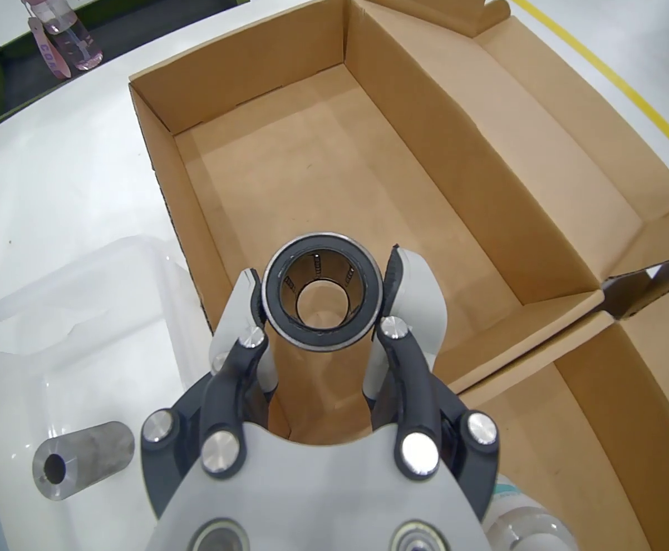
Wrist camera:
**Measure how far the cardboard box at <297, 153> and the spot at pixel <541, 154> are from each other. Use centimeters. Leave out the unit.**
20.5

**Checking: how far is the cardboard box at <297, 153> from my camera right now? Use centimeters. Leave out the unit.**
25.4

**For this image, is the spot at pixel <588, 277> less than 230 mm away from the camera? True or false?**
true

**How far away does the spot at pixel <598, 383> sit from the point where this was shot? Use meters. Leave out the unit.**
0.166

